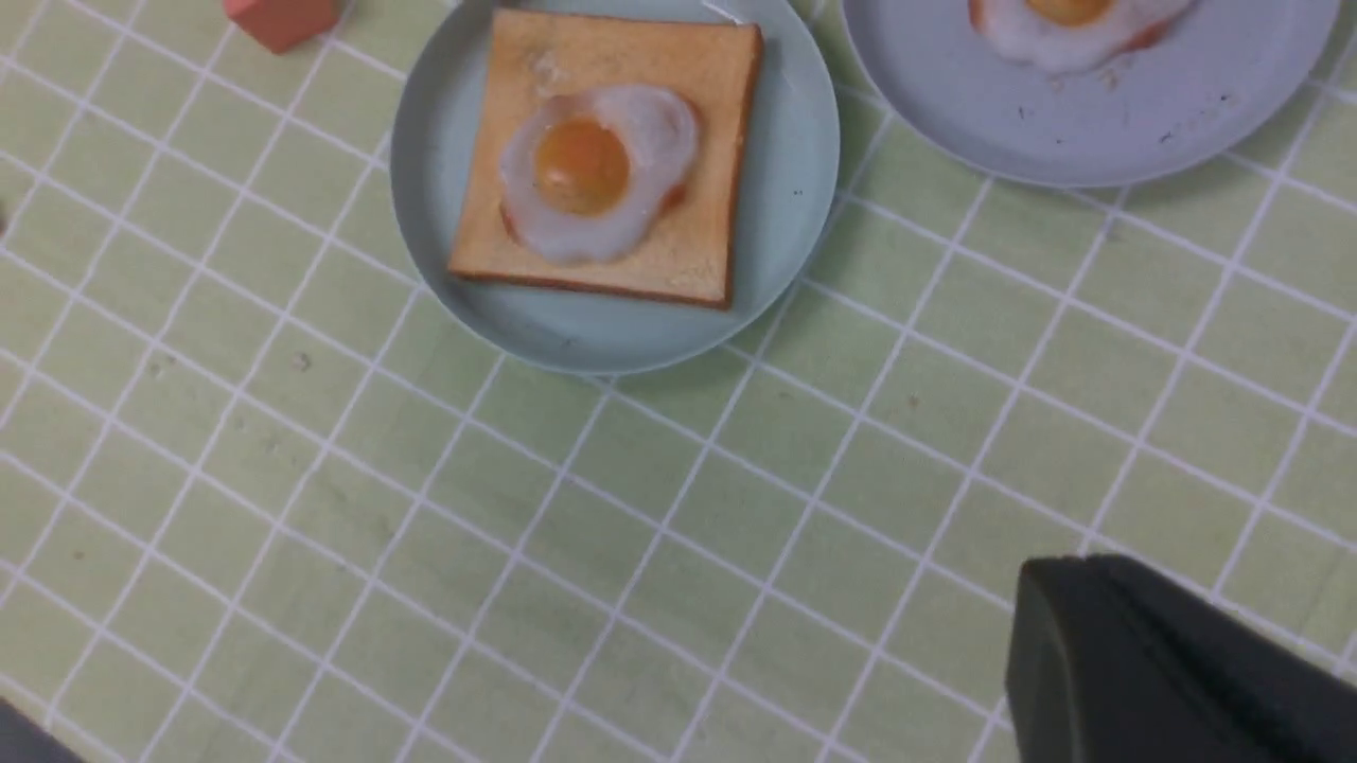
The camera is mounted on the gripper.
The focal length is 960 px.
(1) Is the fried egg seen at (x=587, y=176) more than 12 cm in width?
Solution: no
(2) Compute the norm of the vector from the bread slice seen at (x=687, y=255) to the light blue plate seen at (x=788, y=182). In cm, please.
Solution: My estimate is 5.4 cm.
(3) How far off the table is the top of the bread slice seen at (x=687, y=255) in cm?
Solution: Its top is 2.1 cm up.
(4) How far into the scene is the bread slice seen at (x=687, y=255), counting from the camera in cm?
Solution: It's about 38.3 cm away.
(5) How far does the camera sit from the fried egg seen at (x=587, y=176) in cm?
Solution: 38.5 cm or so.
